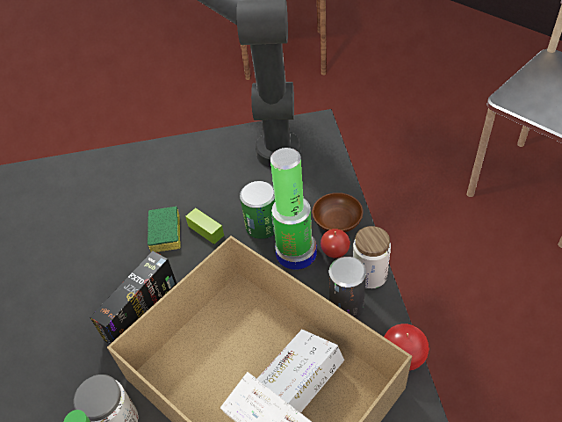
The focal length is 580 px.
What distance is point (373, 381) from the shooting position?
1013 millimetres

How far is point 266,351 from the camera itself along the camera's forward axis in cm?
106.5

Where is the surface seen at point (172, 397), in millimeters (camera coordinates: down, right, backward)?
(329, -192, -1018)

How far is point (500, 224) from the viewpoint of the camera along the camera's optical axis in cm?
218.1

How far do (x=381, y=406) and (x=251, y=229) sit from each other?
0.467 meters

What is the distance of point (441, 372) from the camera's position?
5.951 ft

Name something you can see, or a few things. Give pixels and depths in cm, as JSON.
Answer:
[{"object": "box", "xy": [134, 296], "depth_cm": 106.7}, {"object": "bowl", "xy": [337, 212], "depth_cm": 127.3}, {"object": "block", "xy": [205, 226], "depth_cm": 123.2}]

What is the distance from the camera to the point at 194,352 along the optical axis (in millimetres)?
1074

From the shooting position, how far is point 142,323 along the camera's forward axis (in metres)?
1.001

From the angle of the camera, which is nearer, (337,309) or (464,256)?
(337,309)

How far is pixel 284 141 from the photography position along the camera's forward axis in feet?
4.434

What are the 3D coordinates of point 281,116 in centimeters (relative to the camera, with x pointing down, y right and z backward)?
(-20.9, 0.1, -127.7)

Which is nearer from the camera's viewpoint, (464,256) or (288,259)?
(288,259)

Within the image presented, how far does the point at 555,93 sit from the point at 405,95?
2.815ft

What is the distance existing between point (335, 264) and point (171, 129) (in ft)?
5.948

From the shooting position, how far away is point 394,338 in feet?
3.249

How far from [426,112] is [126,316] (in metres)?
1.937

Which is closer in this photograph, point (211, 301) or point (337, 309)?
point (337, 309)
